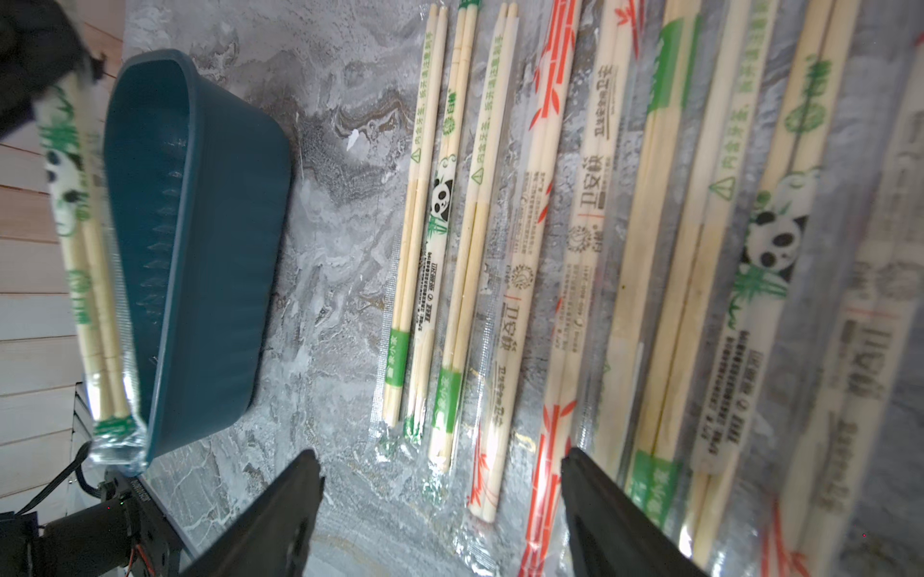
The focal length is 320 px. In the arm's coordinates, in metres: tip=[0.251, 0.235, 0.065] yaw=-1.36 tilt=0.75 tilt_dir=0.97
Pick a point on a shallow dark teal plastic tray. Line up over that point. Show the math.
Shallow dark teal plastic tray: at (194, 151)
Where the gripper would land: (507, 420)
Offset right in the image ≈ -0.145 m
Offset up in the image ≈ 0.117 m
Image right, in the arm's axes = (cos(yaw), sin(yaw)) = (cos(-1.36), sin(-1.36)) = (0.209, -0.978)
Image up, in the arm's axes = (-sin(yaw), cos(yaw)) = (0.978, 0.209)
Move = offset right · image right + offset up · image up = -0.145 · (0.209, -0.978) + 0.117 · (0.978, 0.209) = (0.084, 0.166) m
Goal = tip + move = (0.251, 0.235) + (0.084, 0.166) = (0.335, 0.401) m
Distance to move = √(0.084² + 0.166²) = 0.186 m
Lined up already (within 0.02 m)? 0.186 ≥ 0.02, so no
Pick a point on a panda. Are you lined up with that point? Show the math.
Panda: at (775, 231)
Where the gripper would land: (507, 420)
Offset right in the image ≈ 0.083 m
Offset up in the image ≈ 0.066 m
Image right, in the arm's axes = (cos(yaw), sin(yaw)) = (cos(-1.36), sin(-1.36)) = (0.209, -0.978)
Image up, in the arm's axes = (-sin(yaw), cos(yaw)) = (0.978, 0.209)
Move = offset right · image right + offset up · image up = 0.083 · (0.209, -0.978) + 0.066 · (0.978, 0.209) = (0.082, -0.067) m
Goal = tip + move = (0.251, 0.235) + (0.082, -0.067) = (0.333, 0.168) m
Distance to move = √(0.082² + (-0.067)²) = 0.106 m
Lined up (within 0.02 m)? 0.106 ≥ 0.02, so no
